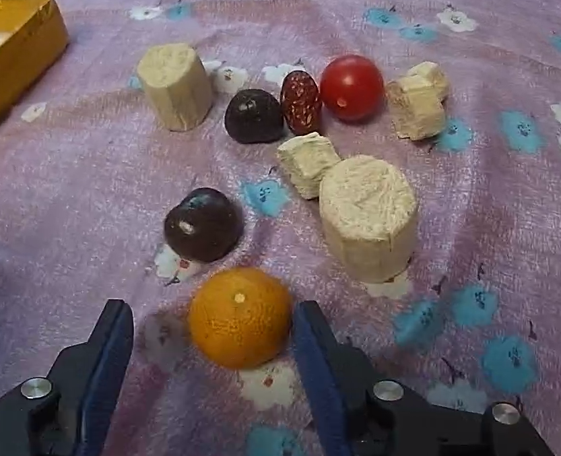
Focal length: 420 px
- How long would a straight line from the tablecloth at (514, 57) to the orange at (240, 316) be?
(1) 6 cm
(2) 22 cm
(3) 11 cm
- (2)
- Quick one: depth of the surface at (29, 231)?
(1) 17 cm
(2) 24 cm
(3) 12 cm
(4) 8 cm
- (1)
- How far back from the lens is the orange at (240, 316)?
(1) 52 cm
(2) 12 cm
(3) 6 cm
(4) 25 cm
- (2)
